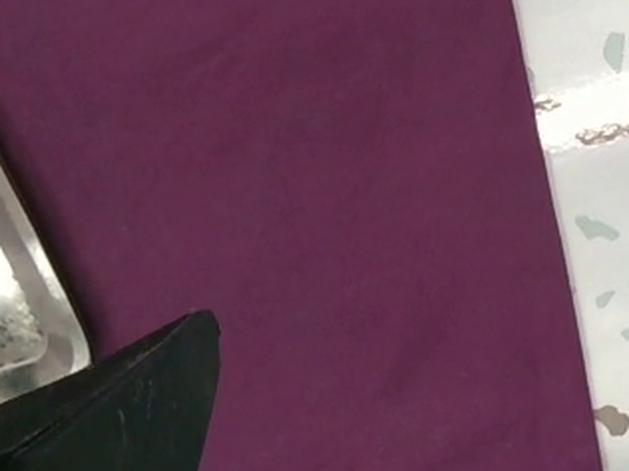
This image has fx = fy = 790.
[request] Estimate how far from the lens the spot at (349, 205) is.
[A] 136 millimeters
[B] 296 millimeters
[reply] [B] 296 millimeters
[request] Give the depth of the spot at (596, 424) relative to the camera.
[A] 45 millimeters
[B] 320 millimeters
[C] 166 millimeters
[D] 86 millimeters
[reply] [B] 320 millimeters
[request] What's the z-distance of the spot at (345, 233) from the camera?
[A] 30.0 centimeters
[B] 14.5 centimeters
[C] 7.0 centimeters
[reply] [A] 30.0 centimeters
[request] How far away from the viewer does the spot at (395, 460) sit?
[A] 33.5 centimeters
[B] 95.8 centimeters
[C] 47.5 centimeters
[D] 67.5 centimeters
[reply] [A] 33.5 centimeters
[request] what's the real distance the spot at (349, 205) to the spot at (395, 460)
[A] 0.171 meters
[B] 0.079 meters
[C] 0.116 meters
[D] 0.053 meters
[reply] [C] 0.116 meters
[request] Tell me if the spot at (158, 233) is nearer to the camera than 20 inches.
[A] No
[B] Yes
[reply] [B] Yes
